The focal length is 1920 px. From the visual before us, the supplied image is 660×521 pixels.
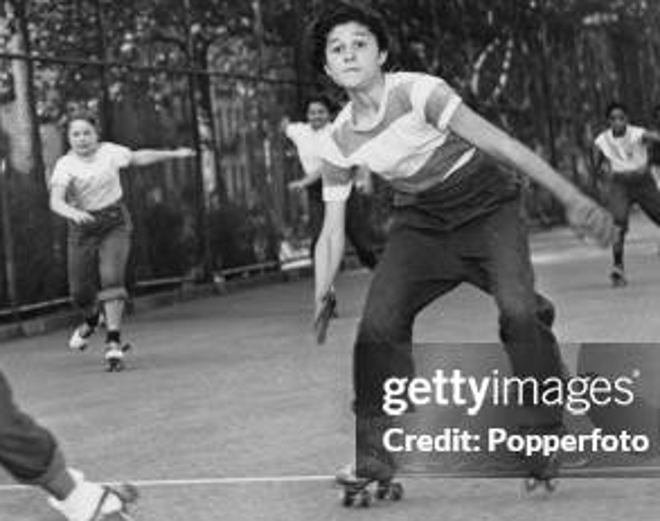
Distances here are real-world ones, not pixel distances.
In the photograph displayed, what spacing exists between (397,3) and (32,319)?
14338 millimetres

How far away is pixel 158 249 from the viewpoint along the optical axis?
20.1 m

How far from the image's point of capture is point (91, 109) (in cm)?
1851

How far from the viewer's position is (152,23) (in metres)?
20.7

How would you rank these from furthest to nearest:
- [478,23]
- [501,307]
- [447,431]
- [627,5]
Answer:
[627,5]
[478,23]
[447,431]
[501,307]

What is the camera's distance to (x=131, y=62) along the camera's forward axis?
19.9 metres

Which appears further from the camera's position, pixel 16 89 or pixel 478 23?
pixel 478 23

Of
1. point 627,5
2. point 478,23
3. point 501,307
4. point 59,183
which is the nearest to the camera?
point 501,307

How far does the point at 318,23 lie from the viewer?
6.01 metres

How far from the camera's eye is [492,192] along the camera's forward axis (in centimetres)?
619

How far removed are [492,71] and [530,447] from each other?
31.3 metres

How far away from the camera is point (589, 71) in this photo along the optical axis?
45.1 m

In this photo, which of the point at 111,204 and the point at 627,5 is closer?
the point at 111,204

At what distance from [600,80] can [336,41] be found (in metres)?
41.3

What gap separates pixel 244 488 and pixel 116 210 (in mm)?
6617

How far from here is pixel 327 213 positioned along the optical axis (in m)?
6.31

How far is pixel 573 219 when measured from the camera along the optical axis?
5.07 metres

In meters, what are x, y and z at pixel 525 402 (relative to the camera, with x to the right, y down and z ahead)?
(0.64, 0.46, 6.28)

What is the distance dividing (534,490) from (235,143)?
643 inches

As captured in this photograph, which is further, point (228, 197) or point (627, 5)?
point (627, 5)

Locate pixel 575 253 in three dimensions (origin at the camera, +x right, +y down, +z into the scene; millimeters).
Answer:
(3069, -86, 24190)

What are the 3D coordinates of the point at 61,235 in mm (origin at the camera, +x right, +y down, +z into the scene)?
(-2506, -231, 17831)

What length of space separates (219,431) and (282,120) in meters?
15.8
